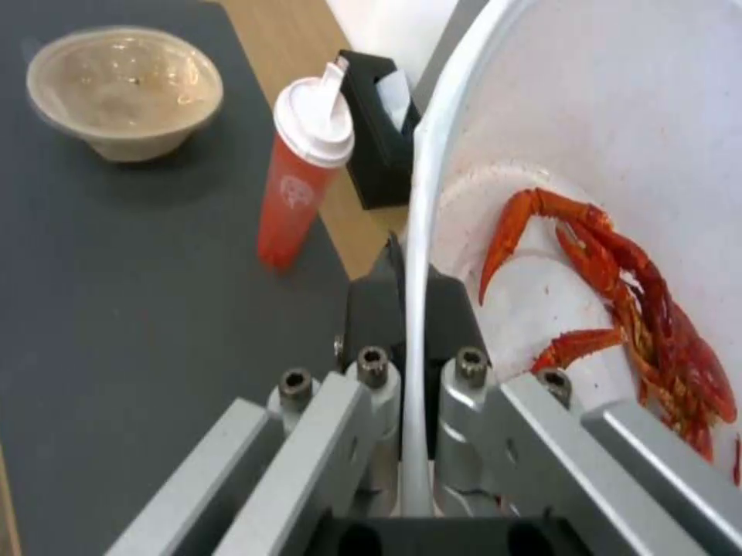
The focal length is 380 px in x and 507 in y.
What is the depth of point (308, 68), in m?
0.752
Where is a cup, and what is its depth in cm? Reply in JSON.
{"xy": [313, 141], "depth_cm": 37.7}
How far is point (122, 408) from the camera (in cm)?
37.7
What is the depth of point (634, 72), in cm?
16.5
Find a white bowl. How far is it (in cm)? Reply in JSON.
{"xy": [130, 89], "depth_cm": 50.0}
